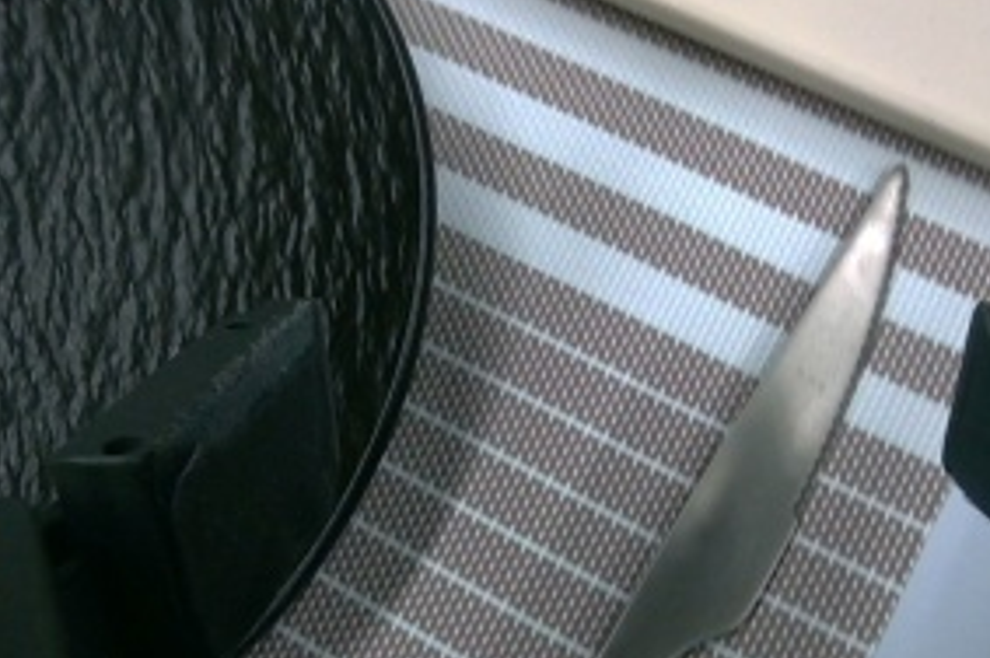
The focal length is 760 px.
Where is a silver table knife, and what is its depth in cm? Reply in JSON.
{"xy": [774, 477], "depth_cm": 14.8}
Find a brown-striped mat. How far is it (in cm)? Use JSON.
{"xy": [617, 285], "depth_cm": 15.9}
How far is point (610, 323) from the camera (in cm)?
15.8
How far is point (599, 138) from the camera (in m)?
0.165
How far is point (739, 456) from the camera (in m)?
0.149
